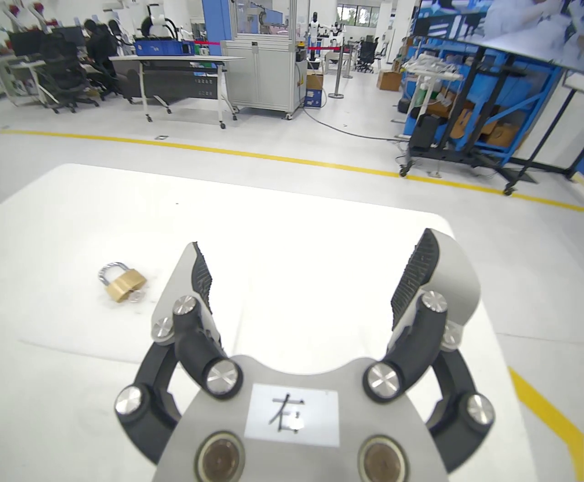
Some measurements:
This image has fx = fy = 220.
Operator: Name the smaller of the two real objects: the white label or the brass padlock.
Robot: the white label
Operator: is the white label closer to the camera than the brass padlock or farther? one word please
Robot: closer
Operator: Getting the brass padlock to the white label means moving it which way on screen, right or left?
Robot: right
